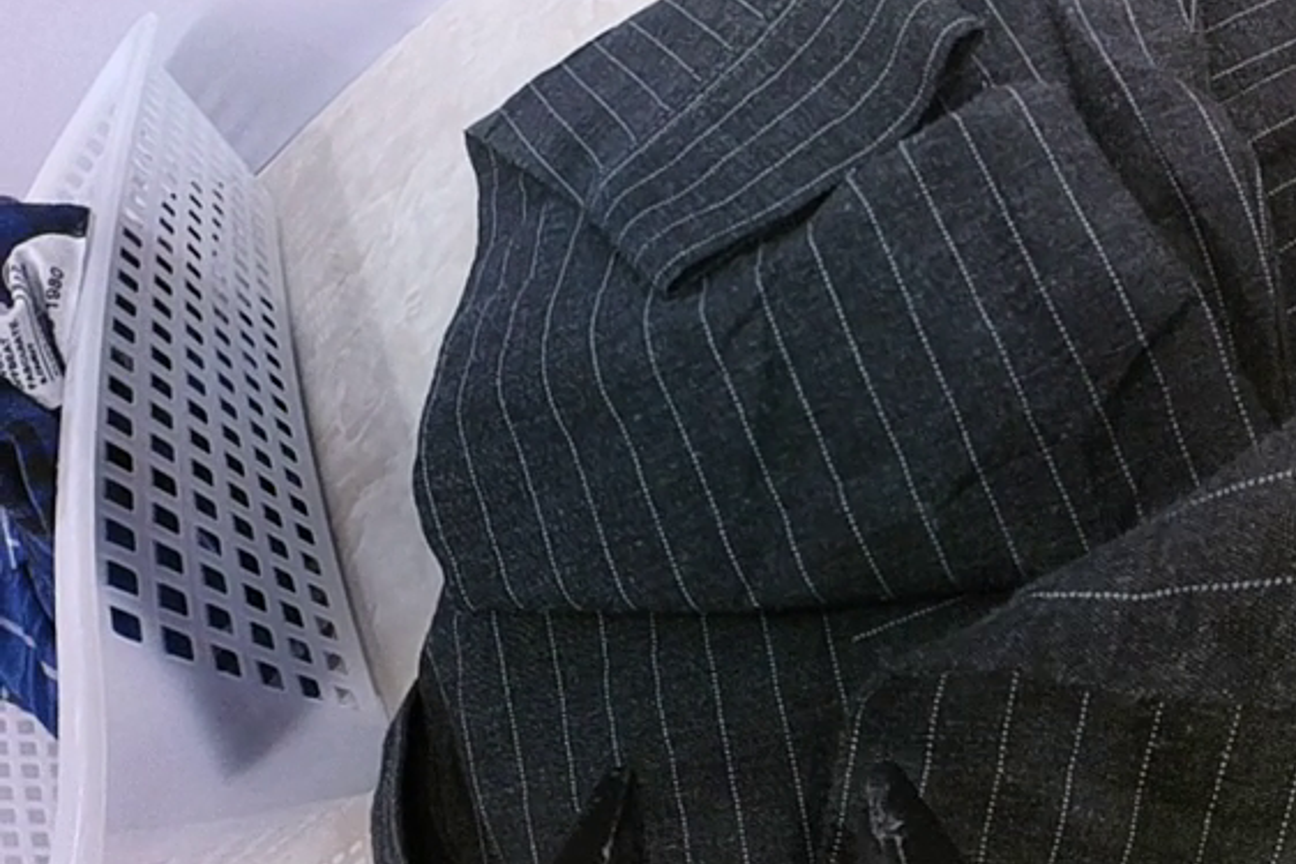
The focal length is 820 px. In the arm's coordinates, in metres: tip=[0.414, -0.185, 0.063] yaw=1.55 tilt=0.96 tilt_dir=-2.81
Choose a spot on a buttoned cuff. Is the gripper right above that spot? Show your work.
Buttoned cuff: at (739, 104)
Spot straight below the gripper: (872, 775)
Offset right in the picture ≈ -0.013 m
Offset up in the picture ≈ 0.143 m
Picture right, in the arm's axes = (cos(yaw), sin(yaw)) = (cos(1.55), sin(1.55)) = (0.021, 1.000)
Picture up, in the arm's axes = (-sin(yaw), cos(yaw)) = (-1.000, 0.021)
Move = offset right · picture right + offset up · picture up = -0.013 · (0.021, 1.000) + 0.143 · (-1.000, 0.021) = (-0.143, -0.010) m
Goal = tip + move = (0.414, -0.185) + (-0.143, -0.010) = (0.271, -0.195) m
Distance to move = √((-0.143)² + (-0.010)²) = 0.143 m
Lined up (within 0.02 m)? 0.143 ≥ 0.02, so no
